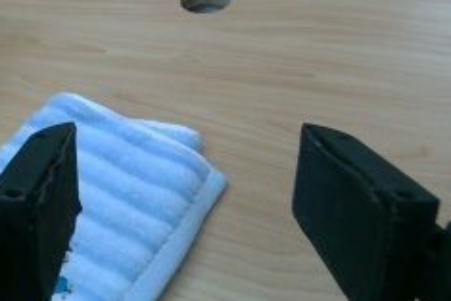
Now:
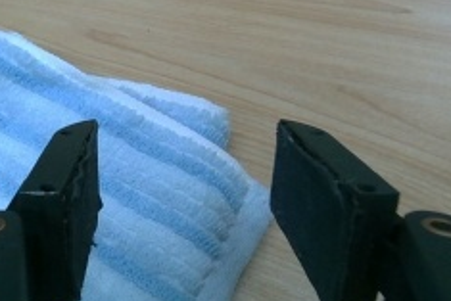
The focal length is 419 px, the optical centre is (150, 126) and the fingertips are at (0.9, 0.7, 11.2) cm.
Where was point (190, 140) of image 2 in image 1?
[177, 146]
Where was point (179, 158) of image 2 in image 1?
[171, 155]
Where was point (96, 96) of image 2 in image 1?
[124, 126]
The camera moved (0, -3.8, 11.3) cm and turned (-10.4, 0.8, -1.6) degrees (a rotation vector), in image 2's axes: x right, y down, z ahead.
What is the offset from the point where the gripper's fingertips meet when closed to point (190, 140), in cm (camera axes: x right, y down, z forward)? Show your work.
Match in image 1: (177, 146)
Lens distortion: small
Without the rotation = (177, 146) rotated by (10.4, -0.8, 1.6) degrees = (172, 70)
Parallax in y = 70 - 140 = -70 px
Pixels from centre = 70 - 126 = -56 px
Depth = (focal length · move down - pixels from centre · move ahead) / parallax = (419 · (-3.8) - (-56) · 11.3) / (-70) = (-1592.2 - (-632.8)) / (-70) = -959.4 / (-70) = 13.7 cm
Right of the camera = (x - centre x) · depth / focal length = (190 - 150) · 13.7 / 419 = 1.3 cm
Down from the camera = (y - centre y) · depth / focal length = (140 - 126) · 13.7 / 419 = 0.5 cm
From the fingertips = (right, down, depth) - fingertips = (1.3, 0.5, 13.7) - (0.9, 0.7, 11.2) = (0.4, -0.2, 2.5) cm
Is that point where the fingertips would close? no
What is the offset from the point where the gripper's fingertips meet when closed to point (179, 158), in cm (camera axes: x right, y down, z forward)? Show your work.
Match in image 1: (171, 155)
Lens distortion: small
Without the rotation = (171, 155) rotated by (10.4, -0.8, 1.6) degrees = (165, 79)
Parallax in y = 79 - 158 = -79 px
Pixels from centre = 79 - 126 = -47 px
Depth = (focal length · move down - pixels from centre · move ahead) / parallax = (419 · (-3.8) - (-47) · 11.3) / (-79) = (-1592.2 - (-531.1)) / (-79) = -1061.1 / (-79) = 13.4 cm
Right of the camera = (x - centre x) · depth / focal length = (179 - 150) · 13.4 / 419 = 0.9 cm
Down from the camera = (y - centre y) · depth / focal length = (158 - 126) · 13.4 / 419 = 1.0 cm
From the fingertips = (right, down, depth) - fingertips = (0.9, 1.0, 13.4) - (0.9, 0.7, 11.2) = (0.0, 0.3, 2.2) cm
Is that point where the fingertips would close? no
